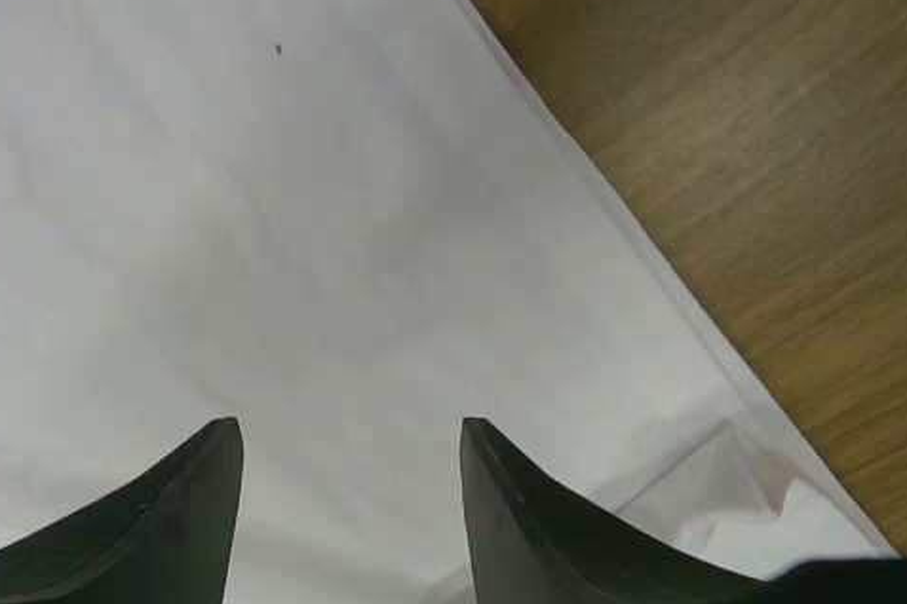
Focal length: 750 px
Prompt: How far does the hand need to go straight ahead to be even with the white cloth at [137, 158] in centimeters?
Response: 8.6cm.

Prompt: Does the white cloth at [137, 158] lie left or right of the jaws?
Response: Left, judging by the image.

